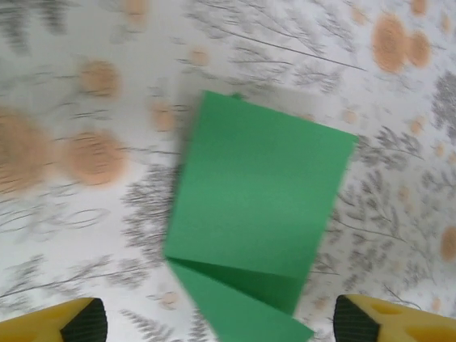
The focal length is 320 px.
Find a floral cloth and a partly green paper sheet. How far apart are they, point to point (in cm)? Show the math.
Floral cloth: pixel (76, 93), depth ≈ 15.3 cm
Partly green paper sheet: pixel (261, 179), depth ≈ 18.1 cm
Difference across the image ≈ 10.3 cm
Depth difference = 18.1 - 15.3 = 2.8 cm
Straight-line distance = √(difference across the image² + depth difference²) = √(10.3² + 2.8²) = 10.7 cm
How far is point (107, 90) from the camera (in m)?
0.160
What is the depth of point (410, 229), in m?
0.298
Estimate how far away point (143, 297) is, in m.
0.179
